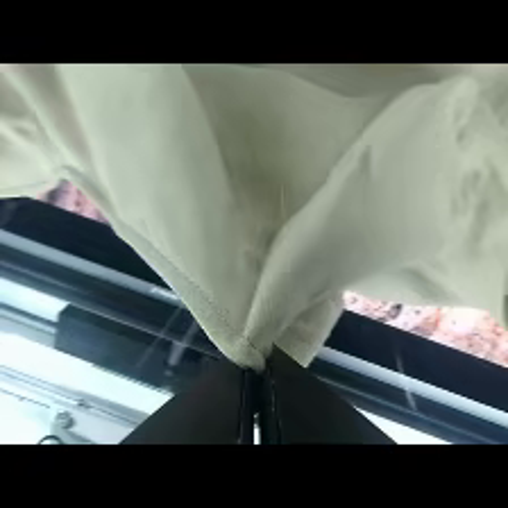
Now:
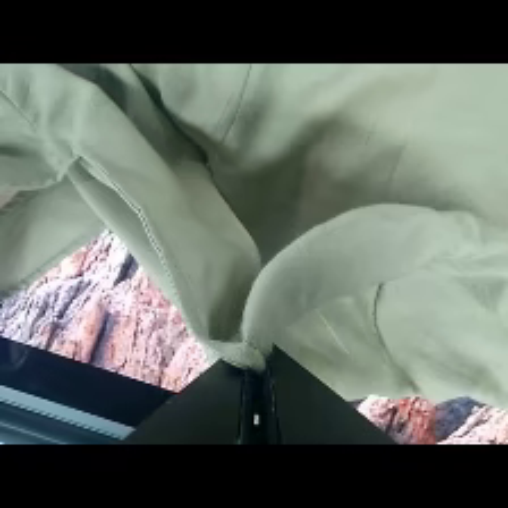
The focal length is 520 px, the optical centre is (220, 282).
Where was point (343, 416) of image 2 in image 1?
on the gripper
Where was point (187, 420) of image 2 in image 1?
on the gripper
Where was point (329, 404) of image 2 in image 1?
on the gripper
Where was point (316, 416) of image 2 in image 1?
on the gripper
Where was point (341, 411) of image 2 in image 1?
on the gripper
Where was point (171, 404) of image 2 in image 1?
on the gripper
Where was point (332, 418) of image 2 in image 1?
on the gripper
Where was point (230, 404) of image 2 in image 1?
on the gripper
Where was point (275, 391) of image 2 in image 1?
on the gripper
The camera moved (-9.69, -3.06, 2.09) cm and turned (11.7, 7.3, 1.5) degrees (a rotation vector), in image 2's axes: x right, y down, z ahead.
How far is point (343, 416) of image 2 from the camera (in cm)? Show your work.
Match in image 1: it moves with the camera, so can't triangulate
Depth: about 11.2 cm
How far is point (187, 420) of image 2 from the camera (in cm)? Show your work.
Match in image 1: it moves with the camera, so can't triangulate
Depth: about 10.7 cm
